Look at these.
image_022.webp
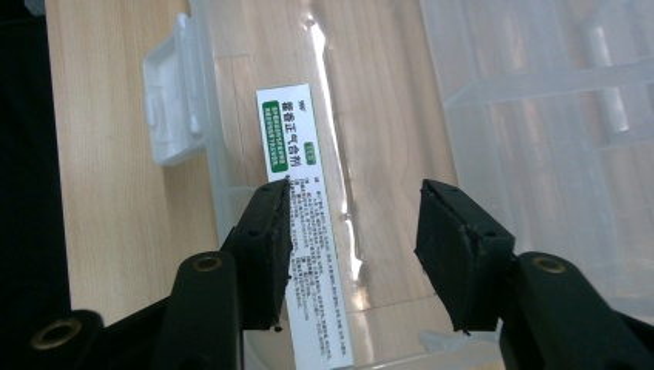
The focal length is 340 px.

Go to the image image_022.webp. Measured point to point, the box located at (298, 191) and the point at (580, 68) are 12 in apart.
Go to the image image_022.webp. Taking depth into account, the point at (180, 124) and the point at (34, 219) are 7 in apart.
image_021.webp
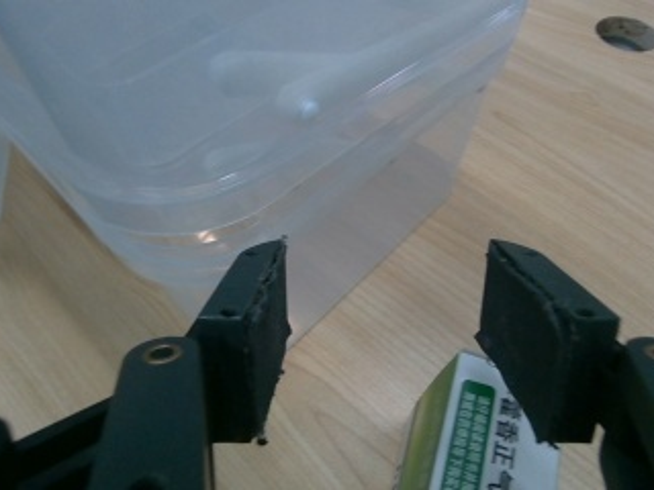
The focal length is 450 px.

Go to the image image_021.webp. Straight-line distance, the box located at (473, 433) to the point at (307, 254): 4 in.
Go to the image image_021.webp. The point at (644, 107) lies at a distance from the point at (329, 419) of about 12 in.
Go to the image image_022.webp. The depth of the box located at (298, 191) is 6 in.
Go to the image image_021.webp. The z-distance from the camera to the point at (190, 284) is 5 in.
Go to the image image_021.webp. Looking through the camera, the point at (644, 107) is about 12 in away.
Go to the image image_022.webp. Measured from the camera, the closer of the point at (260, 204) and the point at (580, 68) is the point at (260, 204).
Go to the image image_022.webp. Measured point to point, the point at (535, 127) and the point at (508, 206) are 3 in apart.
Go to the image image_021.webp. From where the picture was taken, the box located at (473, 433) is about 4 in away.
